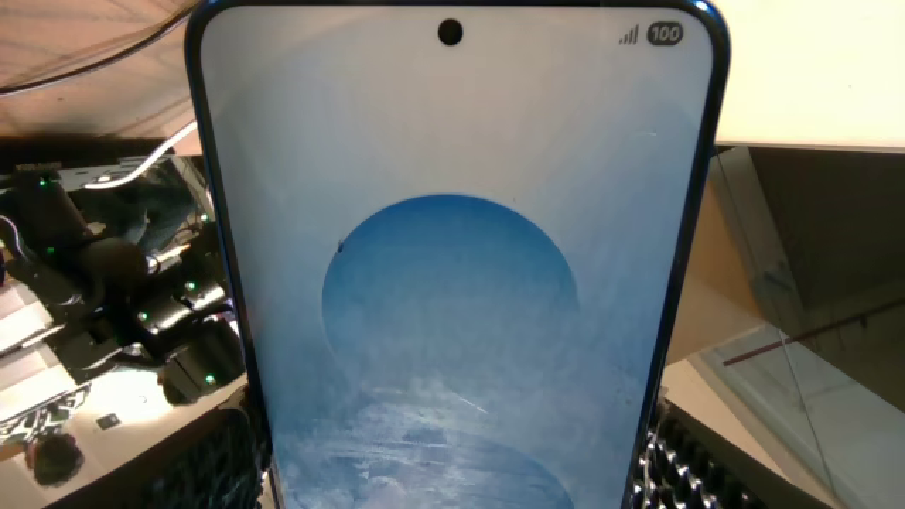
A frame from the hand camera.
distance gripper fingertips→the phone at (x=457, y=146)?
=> 0.056 m
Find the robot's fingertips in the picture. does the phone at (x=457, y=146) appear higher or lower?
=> higher
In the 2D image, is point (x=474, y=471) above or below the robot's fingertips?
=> below
